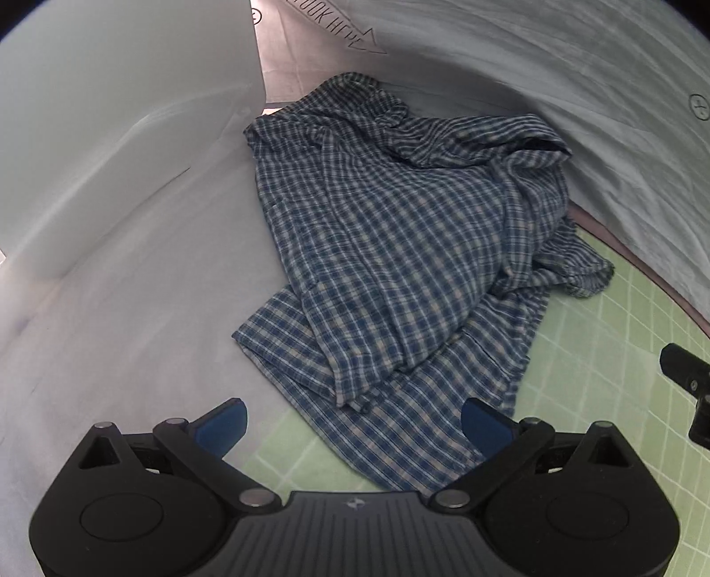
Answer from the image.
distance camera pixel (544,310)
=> It's about 25.2 centimeters away.
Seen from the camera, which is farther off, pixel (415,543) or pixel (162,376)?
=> My answer is pixel (162,376).
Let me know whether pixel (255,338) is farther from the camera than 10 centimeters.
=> yes
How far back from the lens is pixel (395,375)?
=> 21.9 centimeters, roughly.
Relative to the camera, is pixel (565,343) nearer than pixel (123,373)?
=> no
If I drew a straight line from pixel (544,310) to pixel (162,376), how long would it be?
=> 30.8 centimeters
